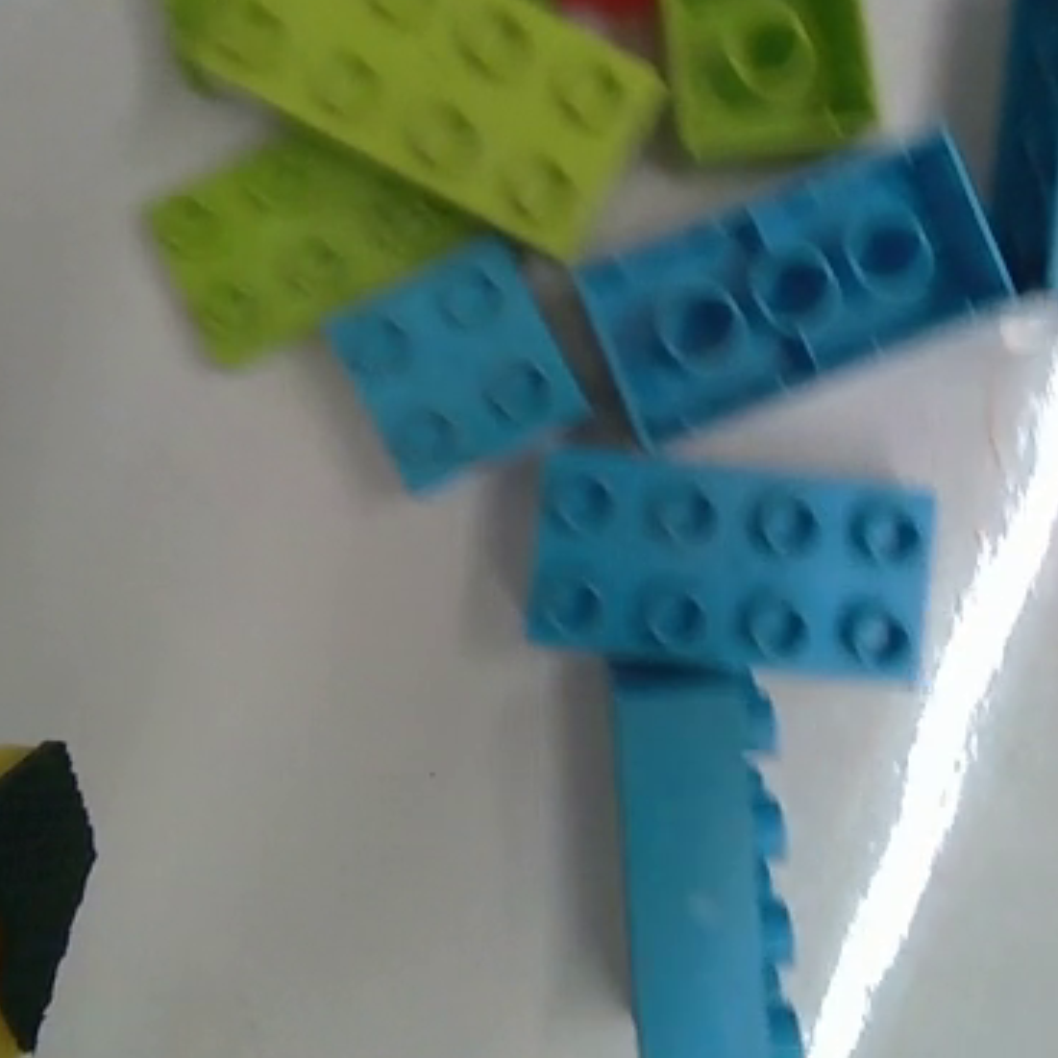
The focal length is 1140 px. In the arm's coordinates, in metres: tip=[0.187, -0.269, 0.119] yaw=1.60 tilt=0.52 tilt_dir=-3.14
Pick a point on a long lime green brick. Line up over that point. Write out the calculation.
Long lime green brick: at (350, 27)
Going straight down, the gripper lands at: (597, 643)
Offset right in the picture ≈ -0.035 m
Offset up in the picture ≈ 0.092 m
Picture right, in the arm's axes = (cos(yaw), sin(yaw)) = (cos(1.60), sin(1.60)) = (-0.029, 1.000)
Picture up, in the arm's axes = (-sin(yaw), cos(yaw)) = (-1.000, -0.029)
Move = offset right · picture right + offset up · picture up = -0.035 · (-0.029, 1.000) + 0.092 · (-1.000, -0.029) = (-0.091, -0.038) m
Goal = tip + move = (0.187, -0.269) + (-0.091, -0.038) = (0.096, -0.307) m
Distance to move = √((-0.091)² + (-0.038)²) = 0.099 m
Lined up to begin with (within 0.02 m)? 0.099 ≥ 0.02, so no
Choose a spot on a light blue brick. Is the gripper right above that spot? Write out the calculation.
Light blue brick: at (459, 373)
Going straight down, the gripper lands at: (597, 643)
Offset right in the picture ≈ -0.022 m
Offset up in the picture ≈ 0.043 m
Picture right, in the arm's axes = (cos(yaw), sin(yaw)) = (cos(1.60), sin(1.60)) = (-0.029, 1.000)
Picture up, in the arm's axes = (-sin(yaw), cos(yaw)) = (-1.000, -0.029)
Move = offset right · picture right + offset up · picture up = -0.022 · (-0.029, 1.000) + 0.043 · (-1.000, -0.029) = (-0.042, -0.023) m
Goal = tip + move = (0.187, -0.269) + (-0.042, -0.023) = (0.145, -0.292) m
Distance to move = √((-0.042)² + (-0.023)²) = 0.048 m
Lined up (within 0.02 m)? 0.048 ≥ 0.02, so no
